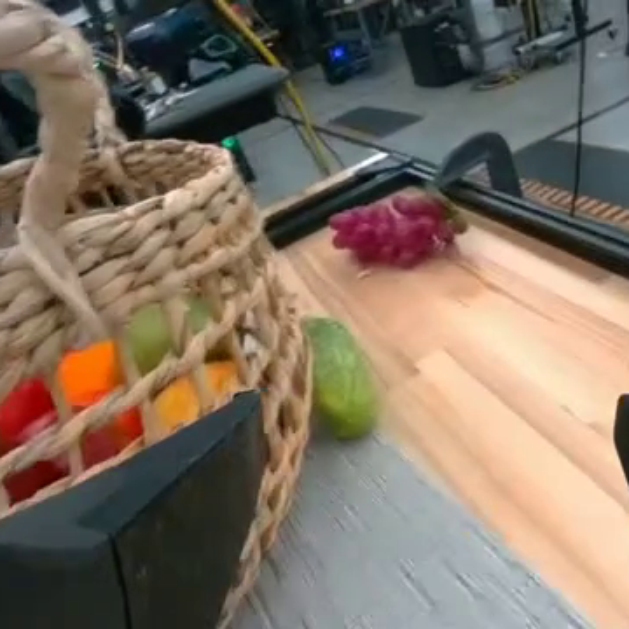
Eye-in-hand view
in terms of distance from the camera, is the cucumber farther or closer than the basket located at <130, 226>? Answer: farther
In the wrist camera image, does the basket located at <130, 226> need to be moved right or left to be at the cucumber? Answer: right
